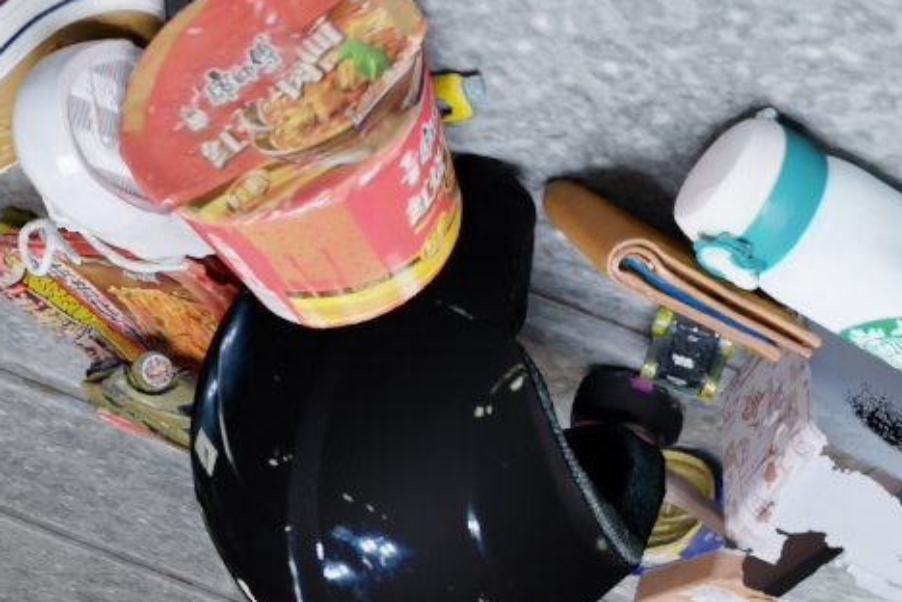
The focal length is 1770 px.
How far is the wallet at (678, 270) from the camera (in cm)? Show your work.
Edge pixels: (543, 197), (811, 355)
Actual size ≈ 14.3 cm
Size in the image = √((811 − 543)² + (355 − 197)²) = 311 px
Depth = focal length × actual size ÷ size in the image = 1770 × 14.3 ÷ 311 = 81.4 cm
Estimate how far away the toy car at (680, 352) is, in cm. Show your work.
Edge pixels: (648, 340), (726, 366)
Actual size ≈ 4.3 cm
Size in the image = √((726 − 648)² + (366 − 340)²) = 82 px
Depth = focal length × actual size ÷ size in the image = 1770 × 4.3 ÷ 82 = 92.8 cm
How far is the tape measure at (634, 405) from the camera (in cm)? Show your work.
Edge pixels: (574, 397), (684, 421)
Actual size ≈ 6.6 cm
Size in the image = √((684 − 574)² + (421 − 397)²) = 113 px
Depth = focal length × actual size ÷ size in the image = 1770 × 6.6 ÷ 113 = 103.4 cm
